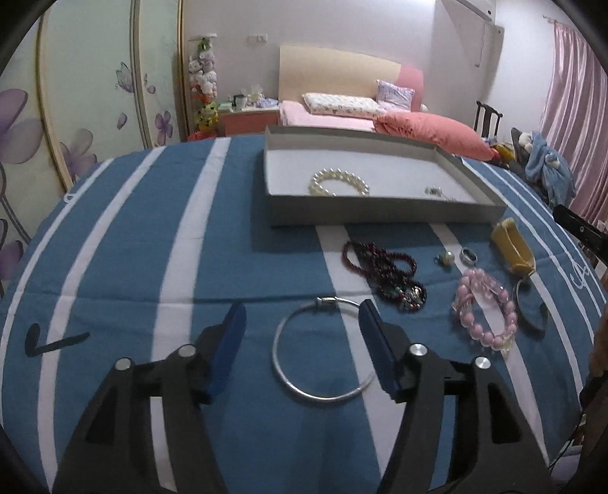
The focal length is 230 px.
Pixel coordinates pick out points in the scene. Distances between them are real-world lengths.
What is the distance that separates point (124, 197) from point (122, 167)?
0.133m

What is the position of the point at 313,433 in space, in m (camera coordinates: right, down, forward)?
(0.005, 0.102, 0.099)

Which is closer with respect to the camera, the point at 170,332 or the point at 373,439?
the point at 373,439

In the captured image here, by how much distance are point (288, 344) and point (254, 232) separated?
0.348 feet

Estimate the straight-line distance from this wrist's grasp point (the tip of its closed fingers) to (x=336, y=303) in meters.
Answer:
0.038

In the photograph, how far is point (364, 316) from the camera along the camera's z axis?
0.103 metres

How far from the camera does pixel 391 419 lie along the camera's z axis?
0.340ft

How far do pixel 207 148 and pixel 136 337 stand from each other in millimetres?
315

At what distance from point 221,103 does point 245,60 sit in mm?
458

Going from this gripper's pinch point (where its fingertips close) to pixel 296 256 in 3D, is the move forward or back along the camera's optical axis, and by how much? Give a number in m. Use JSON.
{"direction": "forward", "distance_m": 0.059}

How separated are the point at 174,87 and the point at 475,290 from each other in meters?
2.193

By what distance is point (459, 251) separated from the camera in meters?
0.209

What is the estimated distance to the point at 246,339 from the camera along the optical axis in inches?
5.39

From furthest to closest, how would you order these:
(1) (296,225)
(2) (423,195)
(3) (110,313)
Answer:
(2) (423,195)
(1) (296,225)
(3) (110,313)

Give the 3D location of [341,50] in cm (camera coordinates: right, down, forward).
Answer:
(33.9, -179.8, 153.7)

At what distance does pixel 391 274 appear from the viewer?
0.178 m

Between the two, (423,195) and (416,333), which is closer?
(416,333)

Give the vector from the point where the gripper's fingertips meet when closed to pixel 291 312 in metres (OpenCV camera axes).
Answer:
(-0.008, 0.009, 0.022)

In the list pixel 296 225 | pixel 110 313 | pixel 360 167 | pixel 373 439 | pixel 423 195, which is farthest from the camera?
pixel 360 167

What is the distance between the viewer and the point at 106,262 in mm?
164

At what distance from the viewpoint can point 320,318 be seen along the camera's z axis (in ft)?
0.498

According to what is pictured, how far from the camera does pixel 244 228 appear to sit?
0.208m

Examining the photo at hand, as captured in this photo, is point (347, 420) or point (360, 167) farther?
point (360, 167)

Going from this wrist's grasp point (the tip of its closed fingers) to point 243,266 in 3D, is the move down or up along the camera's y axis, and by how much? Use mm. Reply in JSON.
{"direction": "up", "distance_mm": 21}

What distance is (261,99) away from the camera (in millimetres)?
1693

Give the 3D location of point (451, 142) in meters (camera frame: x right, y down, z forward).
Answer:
(0.844, -0.601, 1.038)

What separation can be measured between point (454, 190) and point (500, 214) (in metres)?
0.089
